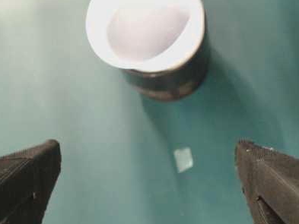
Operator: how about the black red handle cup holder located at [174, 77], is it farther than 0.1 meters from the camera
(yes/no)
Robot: Yes.
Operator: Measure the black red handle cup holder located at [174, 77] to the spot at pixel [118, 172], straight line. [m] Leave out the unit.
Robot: 0.090
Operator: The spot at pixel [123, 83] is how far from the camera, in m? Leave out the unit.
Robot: 0.399
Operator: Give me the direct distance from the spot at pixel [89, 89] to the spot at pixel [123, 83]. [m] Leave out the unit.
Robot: 0.030
